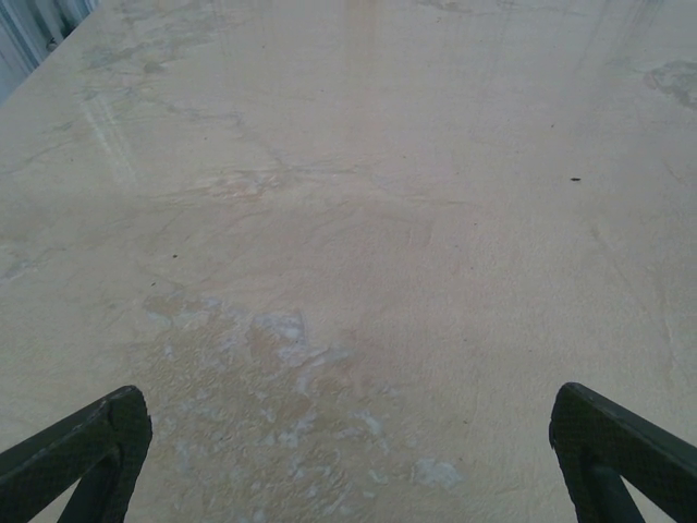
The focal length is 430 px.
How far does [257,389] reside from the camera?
0.163 meters

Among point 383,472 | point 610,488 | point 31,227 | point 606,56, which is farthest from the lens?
point 606,56

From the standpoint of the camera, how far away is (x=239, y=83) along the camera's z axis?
0.304 meters

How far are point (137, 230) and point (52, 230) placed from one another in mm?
45

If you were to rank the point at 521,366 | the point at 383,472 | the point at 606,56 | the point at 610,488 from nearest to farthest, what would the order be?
the point at 610,488, the point at 383,472, the point at 521,366, the point at 606,56

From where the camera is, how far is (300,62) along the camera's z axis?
1.051 feet

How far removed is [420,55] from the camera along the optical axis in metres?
0.324

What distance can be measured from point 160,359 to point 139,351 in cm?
1.0

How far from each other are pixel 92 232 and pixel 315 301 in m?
0.124

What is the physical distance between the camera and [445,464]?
14.5 cm

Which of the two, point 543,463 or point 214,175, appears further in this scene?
point 214,175

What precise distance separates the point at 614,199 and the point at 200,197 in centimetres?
22.2

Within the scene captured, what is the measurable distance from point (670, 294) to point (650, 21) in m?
0.296

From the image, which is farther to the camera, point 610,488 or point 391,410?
point 391,410

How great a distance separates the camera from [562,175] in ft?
0.775

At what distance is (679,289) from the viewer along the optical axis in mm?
188

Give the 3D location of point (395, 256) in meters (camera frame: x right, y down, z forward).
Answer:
(0.025, -0.001, 0.202)

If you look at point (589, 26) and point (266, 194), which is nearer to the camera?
point (266, 194)

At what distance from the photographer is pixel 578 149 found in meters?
0.250

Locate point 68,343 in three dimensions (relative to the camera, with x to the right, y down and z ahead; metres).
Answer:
(-0.116, 0.036, 0.176)

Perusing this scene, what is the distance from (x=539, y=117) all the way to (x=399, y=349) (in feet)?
0.628

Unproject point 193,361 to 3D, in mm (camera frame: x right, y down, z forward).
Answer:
(-61, 41, 170)

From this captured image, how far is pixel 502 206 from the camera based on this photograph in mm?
222
